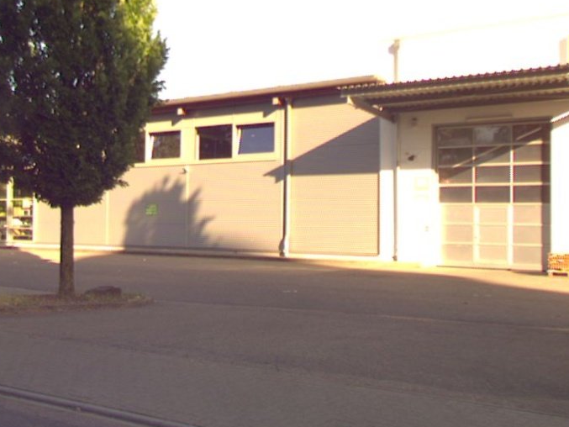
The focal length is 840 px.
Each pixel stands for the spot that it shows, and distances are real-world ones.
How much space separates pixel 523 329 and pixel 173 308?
6179 millimetres

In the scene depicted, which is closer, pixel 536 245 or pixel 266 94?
pixel 536 245

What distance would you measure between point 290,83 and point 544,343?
74.4 feet

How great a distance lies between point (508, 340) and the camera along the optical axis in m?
11.7

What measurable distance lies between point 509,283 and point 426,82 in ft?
26.2

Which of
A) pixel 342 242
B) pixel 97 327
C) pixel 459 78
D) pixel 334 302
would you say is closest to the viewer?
pixel 97 327

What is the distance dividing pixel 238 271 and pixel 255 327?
12.9 meters

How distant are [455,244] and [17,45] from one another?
19.1 meters

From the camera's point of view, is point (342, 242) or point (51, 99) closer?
point (51, 99)

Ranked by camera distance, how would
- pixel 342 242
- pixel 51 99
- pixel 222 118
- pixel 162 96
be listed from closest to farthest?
pixel 51 99 < pixel 162 96 < pixel 342 242 < pixel 222 118

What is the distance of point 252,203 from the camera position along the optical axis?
114ft

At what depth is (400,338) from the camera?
1145 centimetres

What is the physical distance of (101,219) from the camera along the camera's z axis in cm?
3968

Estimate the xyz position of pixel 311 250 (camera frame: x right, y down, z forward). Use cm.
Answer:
(99, 138, 3315)

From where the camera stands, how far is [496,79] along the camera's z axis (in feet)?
89.4

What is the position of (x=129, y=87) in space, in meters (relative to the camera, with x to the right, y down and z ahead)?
(-3.11, -2.45, 16.57)

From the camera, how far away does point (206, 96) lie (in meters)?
35.4

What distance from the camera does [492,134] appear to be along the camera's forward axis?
3528 centimetres

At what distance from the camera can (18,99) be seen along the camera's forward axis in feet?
49.8

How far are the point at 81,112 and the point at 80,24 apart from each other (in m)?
1.61

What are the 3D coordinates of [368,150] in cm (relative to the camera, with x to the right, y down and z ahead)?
(306, -230, 3195)

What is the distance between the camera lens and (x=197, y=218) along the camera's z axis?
36354 mm
